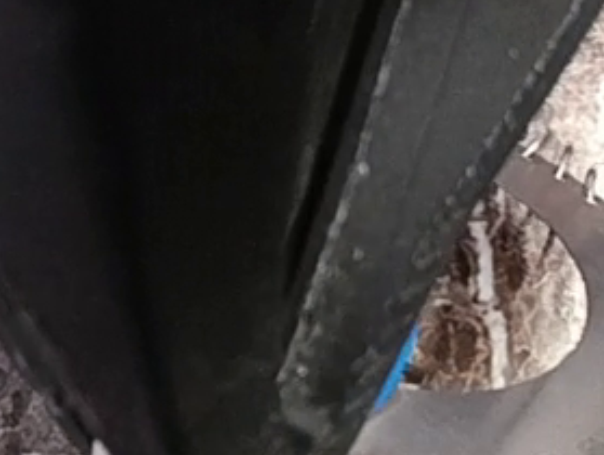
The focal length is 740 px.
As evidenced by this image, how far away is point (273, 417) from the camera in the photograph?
0.05 metres

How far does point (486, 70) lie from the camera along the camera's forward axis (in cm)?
5.5

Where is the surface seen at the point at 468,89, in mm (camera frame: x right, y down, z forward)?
(13, -10, 55)

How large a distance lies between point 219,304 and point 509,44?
0.03 meters

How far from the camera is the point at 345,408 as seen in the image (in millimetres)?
63

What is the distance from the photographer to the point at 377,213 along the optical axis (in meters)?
0.06

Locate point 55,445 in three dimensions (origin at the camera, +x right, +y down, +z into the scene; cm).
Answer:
(-7.4, 6.7, 21.1)

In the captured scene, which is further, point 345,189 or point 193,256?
point 345,189

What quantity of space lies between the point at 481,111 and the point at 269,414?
0.090 ft

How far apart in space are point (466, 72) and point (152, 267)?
0.03m

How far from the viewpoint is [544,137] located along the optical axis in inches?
8.70

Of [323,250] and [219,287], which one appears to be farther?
[323,250]

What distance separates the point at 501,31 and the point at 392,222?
0.056ft

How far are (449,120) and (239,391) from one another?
1.04 inches

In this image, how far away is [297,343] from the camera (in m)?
0.06

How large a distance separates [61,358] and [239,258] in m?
0.01

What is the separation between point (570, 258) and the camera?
0.702ft

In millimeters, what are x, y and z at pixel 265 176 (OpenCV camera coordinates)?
(-2, -2, 33)

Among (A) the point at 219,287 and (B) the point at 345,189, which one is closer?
(A) the point at 219,287

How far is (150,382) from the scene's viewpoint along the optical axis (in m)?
0.04

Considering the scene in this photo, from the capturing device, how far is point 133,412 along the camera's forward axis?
4.2cm
